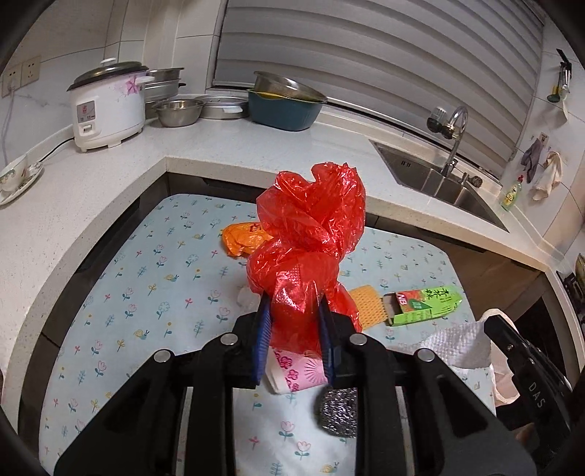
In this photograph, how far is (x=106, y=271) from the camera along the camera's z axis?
26.9 centimetres

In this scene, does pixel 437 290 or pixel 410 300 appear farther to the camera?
pixel 437 290

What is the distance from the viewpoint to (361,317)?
0.28 metres

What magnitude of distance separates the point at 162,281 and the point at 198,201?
0.695ft

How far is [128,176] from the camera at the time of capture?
34.0cm

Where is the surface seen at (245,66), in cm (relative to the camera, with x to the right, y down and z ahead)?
(-21.1, -75.3, 76.4)

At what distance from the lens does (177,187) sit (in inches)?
18.90

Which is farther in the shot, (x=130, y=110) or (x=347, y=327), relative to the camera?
(x=130, y=110)

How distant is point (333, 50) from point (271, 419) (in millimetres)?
1110

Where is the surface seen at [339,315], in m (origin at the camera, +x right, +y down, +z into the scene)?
(0.021, 0.035, 0.095)

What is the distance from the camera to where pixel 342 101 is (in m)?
0.84

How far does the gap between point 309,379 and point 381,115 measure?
1.03 m

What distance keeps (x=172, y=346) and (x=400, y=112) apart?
1.13 metres

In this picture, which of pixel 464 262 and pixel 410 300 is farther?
pixel 464 262

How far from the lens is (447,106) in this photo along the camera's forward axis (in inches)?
29.33

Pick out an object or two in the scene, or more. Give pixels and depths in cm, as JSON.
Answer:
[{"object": "flowered tablecloth", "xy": [146, 264], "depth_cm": 30.1}, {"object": "crumpled red plastic bag", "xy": [310, 227], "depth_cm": 14.6}]

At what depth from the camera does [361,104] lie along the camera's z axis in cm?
84.0

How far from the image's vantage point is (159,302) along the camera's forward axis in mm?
260
